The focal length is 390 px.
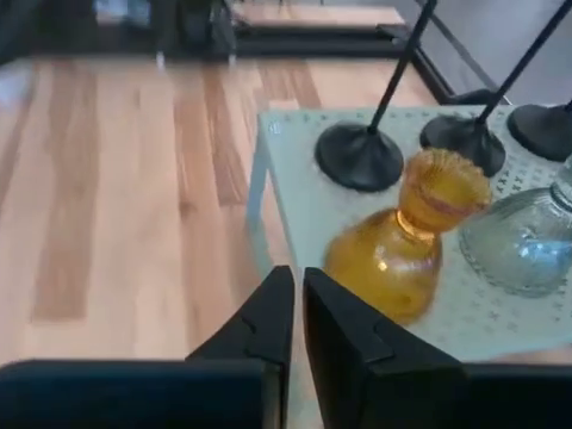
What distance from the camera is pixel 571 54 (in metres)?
2.769

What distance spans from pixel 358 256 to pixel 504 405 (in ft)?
0.595

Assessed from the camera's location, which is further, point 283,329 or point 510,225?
point 510,225

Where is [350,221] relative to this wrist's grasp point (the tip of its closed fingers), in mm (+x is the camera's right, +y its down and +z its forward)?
(40, -15, 156)

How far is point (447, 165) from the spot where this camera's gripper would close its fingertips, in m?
0.109

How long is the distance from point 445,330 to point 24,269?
352mm

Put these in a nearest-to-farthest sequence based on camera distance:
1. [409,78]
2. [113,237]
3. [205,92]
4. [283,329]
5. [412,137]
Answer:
1. [283,329]
2. [412,137]
3. [113,237]
4. [205,92]
5. [409,78]

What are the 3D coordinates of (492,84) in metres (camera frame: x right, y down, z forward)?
(1.237, -0.784, 2.413)

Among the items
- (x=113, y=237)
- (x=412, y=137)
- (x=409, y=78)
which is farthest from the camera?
(x=409, y=78)

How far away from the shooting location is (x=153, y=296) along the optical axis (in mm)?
351

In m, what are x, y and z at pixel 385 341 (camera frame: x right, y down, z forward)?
(0.017, 0.021, 0.066)

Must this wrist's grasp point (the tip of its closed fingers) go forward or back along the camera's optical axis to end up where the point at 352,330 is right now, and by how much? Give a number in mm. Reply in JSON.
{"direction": "back", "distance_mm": 40}

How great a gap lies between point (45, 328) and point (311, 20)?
63.8 cm

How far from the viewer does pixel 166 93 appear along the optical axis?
52.4 cm

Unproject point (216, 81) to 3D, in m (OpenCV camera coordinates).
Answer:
(-0.102, -0.192, 0.559)

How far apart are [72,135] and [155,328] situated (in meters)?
0.268

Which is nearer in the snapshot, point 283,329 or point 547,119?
point 283,329

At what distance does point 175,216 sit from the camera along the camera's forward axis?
407mm

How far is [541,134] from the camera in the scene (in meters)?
0.344

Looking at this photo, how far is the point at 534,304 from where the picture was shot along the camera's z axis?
0.821ft

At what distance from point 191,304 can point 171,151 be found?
199 mm

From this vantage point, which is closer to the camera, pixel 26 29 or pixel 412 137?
pixel 26 29

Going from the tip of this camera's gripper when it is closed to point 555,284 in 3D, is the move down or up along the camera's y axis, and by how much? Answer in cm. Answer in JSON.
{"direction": "down", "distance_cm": 2.5}

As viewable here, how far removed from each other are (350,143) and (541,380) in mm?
260

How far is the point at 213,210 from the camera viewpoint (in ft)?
1.383

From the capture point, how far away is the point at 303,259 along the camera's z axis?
240mm

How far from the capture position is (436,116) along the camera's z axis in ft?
1.170
